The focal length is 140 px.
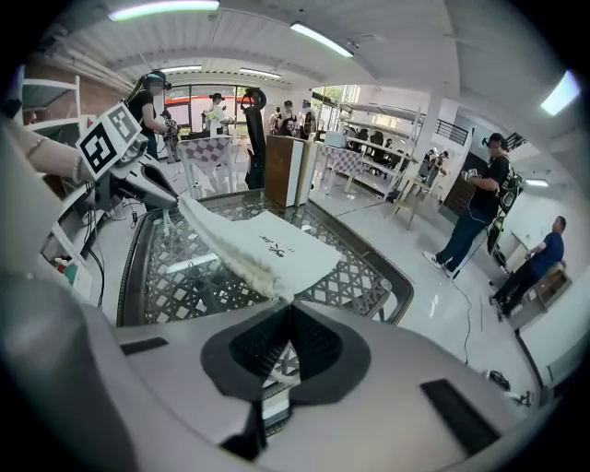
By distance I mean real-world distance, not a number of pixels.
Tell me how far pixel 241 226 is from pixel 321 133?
290.1 centimetres

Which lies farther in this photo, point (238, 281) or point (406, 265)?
point (406, 265)

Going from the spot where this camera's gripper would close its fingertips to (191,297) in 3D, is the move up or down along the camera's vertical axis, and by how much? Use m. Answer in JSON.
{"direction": "down", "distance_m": 0.071}

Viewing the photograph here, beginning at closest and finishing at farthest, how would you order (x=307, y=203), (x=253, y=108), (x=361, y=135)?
(x=307, y=203) → (x=253, y=108) → (x=361, y=135)

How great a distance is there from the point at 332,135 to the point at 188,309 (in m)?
2.615

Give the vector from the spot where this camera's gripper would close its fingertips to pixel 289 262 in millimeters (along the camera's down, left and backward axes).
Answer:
(15, 0, -197)

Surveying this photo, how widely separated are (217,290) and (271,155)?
431mm

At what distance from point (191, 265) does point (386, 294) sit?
448 millimetres

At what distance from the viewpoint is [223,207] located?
445 millimetres

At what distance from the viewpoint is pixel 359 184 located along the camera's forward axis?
3.186m

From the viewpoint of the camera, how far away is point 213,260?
28.6 centimetres

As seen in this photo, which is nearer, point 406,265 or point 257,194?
point 257,194

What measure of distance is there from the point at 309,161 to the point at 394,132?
3.290 metres

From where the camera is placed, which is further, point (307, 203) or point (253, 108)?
point (253, 108)

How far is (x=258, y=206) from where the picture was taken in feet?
1.582

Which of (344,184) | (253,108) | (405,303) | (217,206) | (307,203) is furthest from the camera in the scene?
(344,184)

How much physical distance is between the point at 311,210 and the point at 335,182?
2908 mm

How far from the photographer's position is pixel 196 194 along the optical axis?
182.1 centimetres

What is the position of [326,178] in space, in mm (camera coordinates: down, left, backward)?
(-1276, -806, -3145)

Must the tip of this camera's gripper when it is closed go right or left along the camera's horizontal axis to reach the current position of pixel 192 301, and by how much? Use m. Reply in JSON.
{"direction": "left", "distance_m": 0.180}

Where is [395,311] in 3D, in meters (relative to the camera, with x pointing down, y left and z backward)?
(0.172, -0.223, -0.236)

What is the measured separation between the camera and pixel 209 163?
134.0cm

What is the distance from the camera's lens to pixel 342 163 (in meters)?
2.019

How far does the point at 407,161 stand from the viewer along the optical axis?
237.7 centimetres

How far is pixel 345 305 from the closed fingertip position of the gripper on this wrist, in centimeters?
20.3

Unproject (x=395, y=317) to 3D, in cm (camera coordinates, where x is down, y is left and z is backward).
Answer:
(18.0, -21.6, -22.4)

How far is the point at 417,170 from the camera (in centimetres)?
208.8
